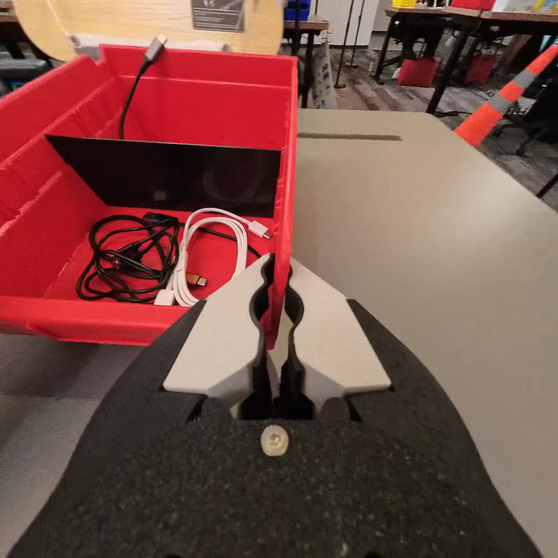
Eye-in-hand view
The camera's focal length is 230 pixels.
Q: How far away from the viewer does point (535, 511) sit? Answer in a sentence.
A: It's roughly 13.7 cm from the lens.
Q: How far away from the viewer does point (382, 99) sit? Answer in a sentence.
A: It's roughly 290.0 cm from the lens.
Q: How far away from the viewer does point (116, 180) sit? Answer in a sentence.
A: It's roughly 22.6 cm from the lens.
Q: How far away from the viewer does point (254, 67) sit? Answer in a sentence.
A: It's roughly 25.6 cm from the lens.
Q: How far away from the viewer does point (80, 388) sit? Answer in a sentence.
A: It's roughly 17.0 cm from the lens.
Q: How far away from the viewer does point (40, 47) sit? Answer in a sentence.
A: It's roughly 31.3 cm from the lens.
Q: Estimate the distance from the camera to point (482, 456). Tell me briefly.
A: Looks like 15.2 cm.
